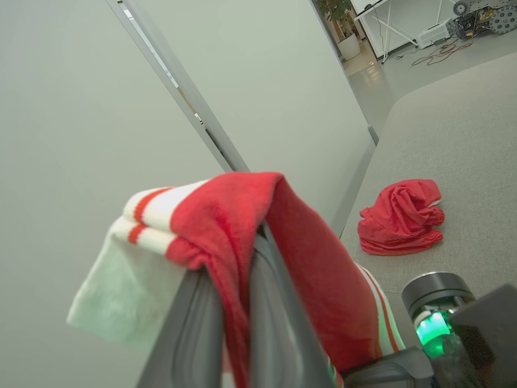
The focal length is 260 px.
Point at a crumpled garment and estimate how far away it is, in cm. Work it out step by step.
Pixel: (400, 215)
Edges: (394, 183), (406, 254)
Size in pixels = sqrt((406 - 394)^2 + (254 - 183)^2) = 72 px
Actual size: about 13.9 cm
Depth = focal length * actual size / size in pixels = 260 * 13.9 / 72 = 50.2 cm
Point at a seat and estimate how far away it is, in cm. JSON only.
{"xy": [503, 134], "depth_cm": 59.2}
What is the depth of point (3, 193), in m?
0.41
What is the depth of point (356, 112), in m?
1.40
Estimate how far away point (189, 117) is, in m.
0.69
